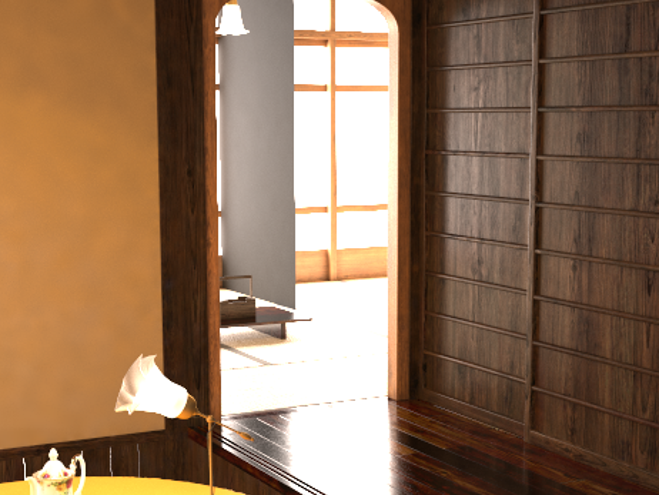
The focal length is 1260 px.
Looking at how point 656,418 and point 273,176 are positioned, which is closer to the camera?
point 656,418

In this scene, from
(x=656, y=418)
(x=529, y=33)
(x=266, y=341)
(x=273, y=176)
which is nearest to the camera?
(x=656, y=418)

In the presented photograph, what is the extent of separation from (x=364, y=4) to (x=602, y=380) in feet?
36.5

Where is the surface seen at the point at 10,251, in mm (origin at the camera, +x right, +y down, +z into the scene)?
(-1310, 19, 5192)

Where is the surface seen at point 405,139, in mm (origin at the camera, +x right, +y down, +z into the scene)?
(360, -510, 6019)

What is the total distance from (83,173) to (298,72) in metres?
9.92

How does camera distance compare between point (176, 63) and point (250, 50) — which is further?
point (250, 50)

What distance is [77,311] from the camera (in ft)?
17.5

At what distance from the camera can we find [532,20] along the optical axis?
17.3 ft

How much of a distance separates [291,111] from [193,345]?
3649 millimetres

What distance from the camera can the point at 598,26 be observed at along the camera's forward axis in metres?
4.84

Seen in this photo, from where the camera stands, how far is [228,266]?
10.1 meters

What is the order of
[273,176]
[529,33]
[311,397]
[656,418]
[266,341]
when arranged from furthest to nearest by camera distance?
1. [273,176]
2. [266,341]
3. [311,397]
4. [529,33]
5. [656,418]

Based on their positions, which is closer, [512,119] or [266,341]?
[512,119]

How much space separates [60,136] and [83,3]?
21.7 inches

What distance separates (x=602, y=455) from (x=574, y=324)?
531 millimetres

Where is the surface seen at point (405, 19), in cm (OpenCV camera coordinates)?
(35, -106, 596)

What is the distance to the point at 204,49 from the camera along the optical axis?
217 inches

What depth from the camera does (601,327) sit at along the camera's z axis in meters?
4.89

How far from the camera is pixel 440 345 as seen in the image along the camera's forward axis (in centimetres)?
601

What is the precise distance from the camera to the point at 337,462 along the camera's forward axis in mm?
5020

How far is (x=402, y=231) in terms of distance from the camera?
6.06 metres

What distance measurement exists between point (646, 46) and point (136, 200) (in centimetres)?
219
